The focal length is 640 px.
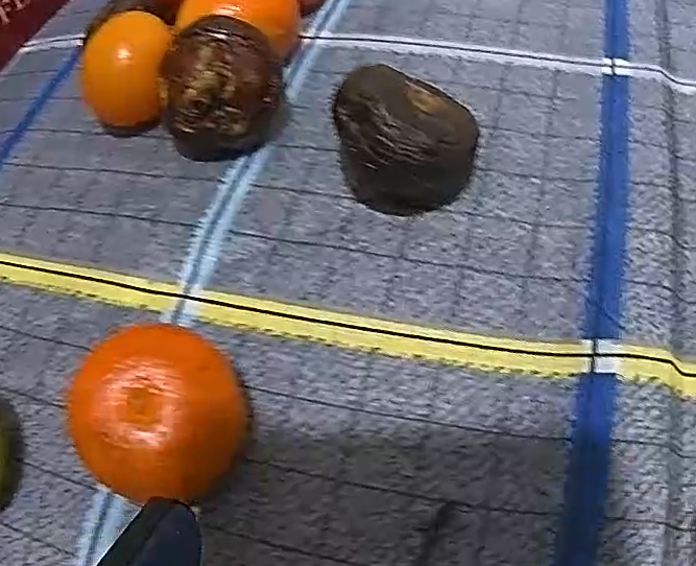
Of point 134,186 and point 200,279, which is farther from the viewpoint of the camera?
point 134,186

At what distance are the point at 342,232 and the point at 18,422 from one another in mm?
102

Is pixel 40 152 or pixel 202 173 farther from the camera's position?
pixel 40 152

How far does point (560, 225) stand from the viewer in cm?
16.2

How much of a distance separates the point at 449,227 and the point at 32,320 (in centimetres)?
12.1

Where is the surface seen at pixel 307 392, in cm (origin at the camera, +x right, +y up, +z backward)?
(-1.0, -2.5, -14.7)

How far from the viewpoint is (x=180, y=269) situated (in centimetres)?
17.1

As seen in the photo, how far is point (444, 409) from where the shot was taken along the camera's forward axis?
140mm

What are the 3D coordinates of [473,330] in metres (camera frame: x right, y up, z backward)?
(0.029, -0.011, -0.149)

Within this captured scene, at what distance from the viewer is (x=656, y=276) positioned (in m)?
0.147

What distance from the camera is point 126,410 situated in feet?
0.394

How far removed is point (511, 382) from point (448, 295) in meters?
0.028

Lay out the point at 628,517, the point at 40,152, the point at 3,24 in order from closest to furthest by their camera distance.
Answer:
1. the point at 628,517
2. the point at 40,152
3. the point at 3,24

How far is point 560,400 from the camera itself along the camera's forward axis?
136 mm

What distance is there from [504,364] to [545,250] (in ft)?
0.113

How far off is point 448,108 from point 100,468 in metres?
0.119

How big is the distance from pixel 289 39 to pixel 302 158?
0.046 meters

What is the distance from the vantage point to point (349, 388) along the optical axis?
0.146 m

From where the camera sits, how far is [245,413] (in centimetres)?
13.4

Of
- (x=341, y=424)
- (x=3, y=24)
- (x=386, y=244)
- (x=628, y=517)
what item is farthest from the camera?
(x=3, y=24)

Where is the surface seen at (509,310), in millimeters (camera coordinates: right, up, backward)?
(39, -7, -150)

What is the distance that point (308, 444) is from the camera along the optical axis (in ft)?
0.459

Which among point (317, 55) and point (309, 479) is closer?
point (309, 479)
